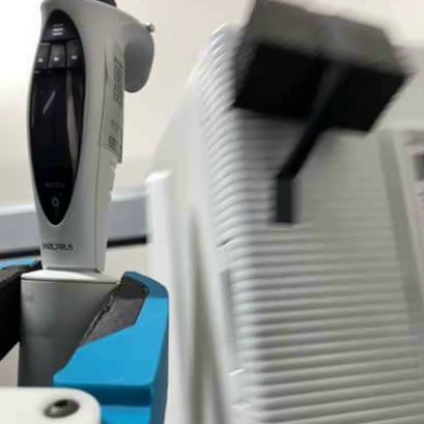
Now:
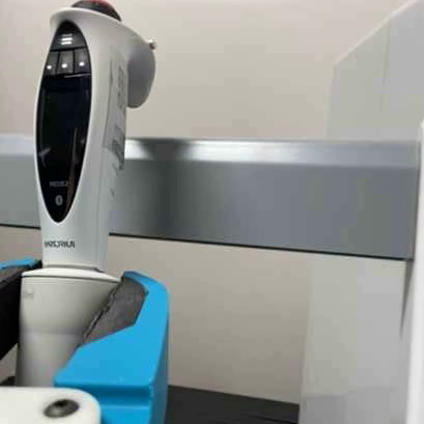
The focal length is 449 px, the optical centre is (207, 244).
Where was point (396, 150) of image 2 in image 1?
[140, 186]
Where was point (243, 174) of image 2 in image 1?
hidden
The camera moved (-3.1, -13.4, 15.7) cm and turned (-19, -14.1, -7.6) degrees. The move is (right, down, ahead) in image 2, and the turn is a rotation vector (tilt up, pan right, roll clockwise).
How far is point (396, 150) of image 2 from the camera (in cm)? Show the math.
Match in image 1: (140, 186)
Lens distortion: small
With the camera's turn undone = (140, 186) rotated by (19, 14.1, 7.6) degrees = (271, 20)
Shift in y = 20 - 150 = -130 px
Pixels from centre = 20 - 244 = -224 px
Depth = (focal length · move down - pixels from centre · move ahead) / shift = (449 · (-13.4) - (-224) · 15.7) / (-130) = (-6016.6 - (-3516.8)) / (-130) = -2499.8 / (-130) = 19.2 cm
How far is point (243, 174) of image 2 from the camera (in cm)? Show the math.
Match in image 1: hidden, so can't triangulate
Depth by eye ≈ 20.9 cm
